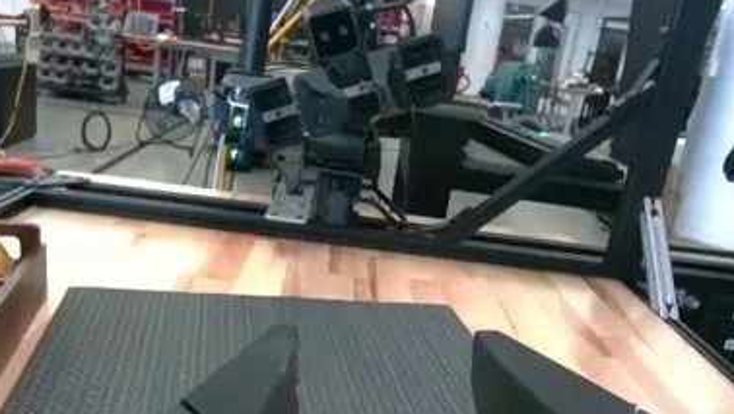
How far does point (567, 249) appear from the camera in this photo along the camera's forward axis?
64.1 centimetres

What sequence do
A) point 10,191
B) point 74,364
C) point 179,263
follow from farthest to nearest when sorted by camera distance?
point 10,191
point 179,263
point 74,364

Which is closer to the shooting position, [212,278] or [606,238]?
[212,278]

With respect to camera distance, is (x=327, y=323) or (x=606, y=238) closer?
(x=327, y=323)

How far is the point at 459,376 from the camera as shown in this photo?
404mm

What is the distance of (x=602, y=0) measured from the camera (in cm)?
366.2

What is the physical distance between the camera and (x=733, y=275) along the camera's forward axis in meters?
0.765

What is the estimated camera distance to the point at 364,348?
41.8 centimetres

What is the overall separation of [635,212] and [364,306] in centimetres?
37.2

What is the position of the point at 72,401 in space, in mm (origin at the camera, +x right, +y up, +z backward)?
(-160, -105, -327)

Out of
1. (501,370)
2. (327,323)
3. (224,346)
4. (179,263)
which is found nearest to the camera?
(501,370)

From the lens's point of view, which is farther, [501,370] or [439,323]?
[439,323]

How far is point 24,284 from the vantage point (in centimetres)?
39.1

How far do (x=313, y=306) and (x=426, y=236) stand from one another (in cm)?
18.3

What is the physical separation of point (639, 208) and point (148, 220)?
0.513 m

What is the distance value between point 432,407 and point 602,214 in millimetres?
466

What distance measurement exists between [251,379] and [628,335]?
1.539 feet

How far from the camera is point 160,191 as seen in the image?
624 millimetres

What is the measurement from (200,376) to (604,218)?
21.16 inches

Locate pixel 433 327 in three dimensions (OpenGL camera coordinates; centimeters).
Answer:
(4.8, -8.8, -45.6)

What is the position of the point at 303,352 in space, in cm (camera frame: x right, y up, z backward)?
(-4.1, -9.5, -40.2)

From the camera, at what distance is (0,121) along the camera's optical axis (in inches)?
130.46

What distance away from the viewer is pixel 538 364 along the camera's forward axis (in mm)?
91
